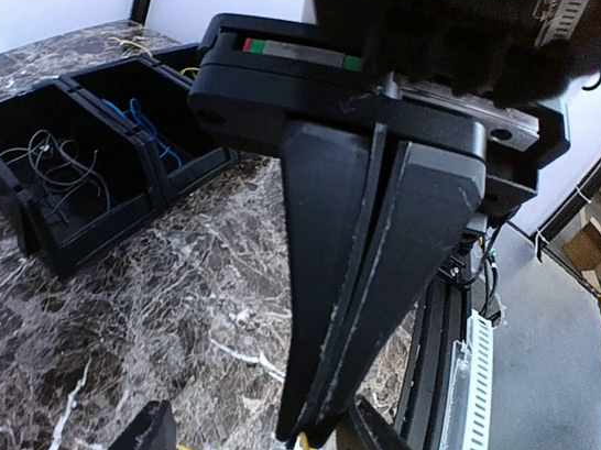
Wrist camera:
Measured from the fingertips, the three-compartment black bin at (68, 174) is 33.4 centimetres away.
